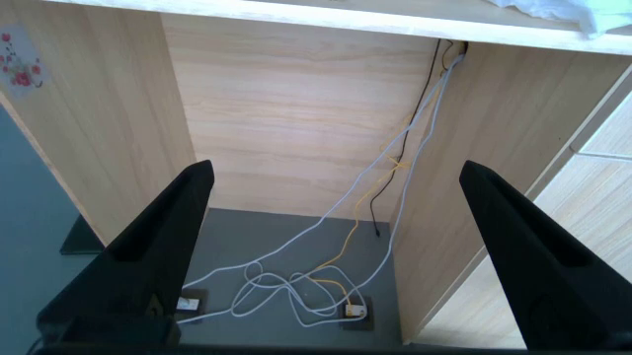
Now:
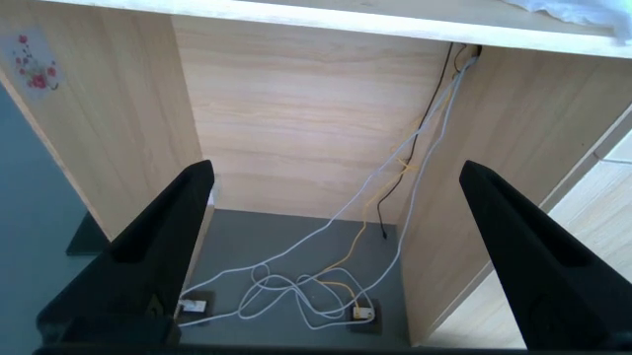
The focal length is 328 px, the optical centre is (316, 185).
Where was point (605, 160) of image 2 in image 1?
[580, 153]
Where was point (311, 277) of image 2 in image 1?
[304, 275]
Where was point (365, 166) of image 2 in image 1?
[357, 164]
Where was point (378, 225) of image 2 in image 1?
[371, 223]
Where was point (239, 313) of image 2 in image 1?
[232, 310]
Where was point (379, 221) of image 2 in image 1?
[372, 219]
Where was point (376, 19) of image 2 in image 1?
[347, 14]
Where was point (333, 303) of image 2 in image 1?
[325, 300]
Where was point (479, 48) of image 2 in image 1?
[465, 46]
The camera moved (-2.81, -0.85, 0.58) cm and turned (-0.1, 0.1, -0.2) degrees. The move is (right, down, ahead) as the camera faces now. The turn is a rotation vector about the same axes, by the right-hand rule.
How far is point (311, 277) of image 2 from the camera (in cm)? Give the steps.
Match in image 1: (304, 275)
Lens distortion: small
Corrected for the turn = (304, 275) rotated by (0.1, -0.1, 0.2) degrees = (303, 274)
Disparity in x = 303 − 311 = -8 px, too small to triangulate
Estimated depth ≈ 115.0 cm
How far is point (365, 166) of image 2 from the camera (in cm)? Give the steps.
Match in image 1: (357, 164)
Lens distortion: small
Corrected for the turn = (357, 164) rotated by (0.1, -0.1, 0.2) degrees = (356, 164)
Disparity in x = 356 − 365 = -9 px, too small to triangulate
Estimated depth ≈ 110.9 cm
